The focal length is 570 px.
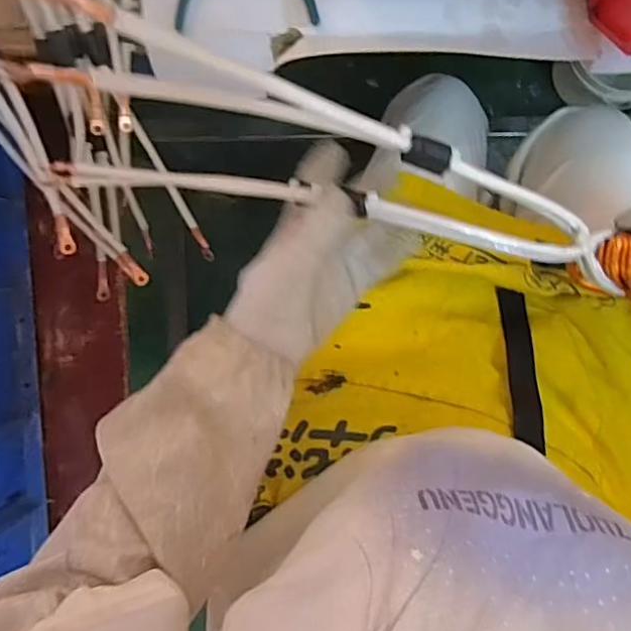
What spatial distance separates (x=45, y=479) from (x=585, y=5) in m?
0.724

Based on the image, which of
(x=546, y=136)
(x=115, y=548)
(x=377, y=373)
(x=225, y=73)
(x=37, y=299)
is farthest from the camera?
(x=37, y=299)

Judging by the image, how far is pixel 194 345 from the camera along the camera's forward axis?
1.251 ft

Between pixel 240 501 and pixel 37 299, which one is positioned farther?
pixel 37 299

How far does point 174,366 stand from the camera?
0.374 m

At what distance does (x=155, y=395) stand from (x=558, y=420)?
298mm

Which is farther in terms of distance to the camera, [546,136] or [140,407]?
[546,136]

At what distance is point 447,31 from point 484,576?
1.415 ft

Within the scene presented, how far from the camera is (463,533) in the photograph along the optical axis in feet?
0.867

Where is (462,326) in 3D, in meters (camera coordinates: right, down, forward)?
(0.132, 0.007, 0.498)

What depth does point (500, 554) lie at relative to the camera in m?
0.264

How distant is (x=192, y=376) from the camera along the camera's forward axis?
373 mm

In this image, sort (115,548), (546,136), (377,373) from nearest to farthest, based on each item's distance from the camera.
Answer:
(115,548)
(377,373)
(546,136)

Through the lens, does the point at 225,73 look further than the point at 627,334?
No

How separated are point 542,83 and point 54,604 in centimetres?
123.9

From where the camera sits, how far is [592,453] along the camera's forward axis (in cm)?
44.6

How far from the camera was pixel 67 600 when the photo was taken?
34.2cm

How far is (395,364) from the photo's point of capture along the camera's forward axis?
0.464m

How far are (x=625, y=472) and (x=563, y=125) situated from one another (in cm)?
33.7

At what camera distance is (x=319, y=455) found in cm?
44.6

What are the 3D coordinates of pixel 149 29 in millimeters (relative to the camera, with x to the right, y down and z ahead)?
(-68, -121, 236)

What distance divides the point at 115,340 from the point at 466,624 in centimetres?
51.9

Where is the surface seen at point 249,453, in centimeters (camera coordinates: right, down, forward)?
(-3.6, 8.0, 37.5)
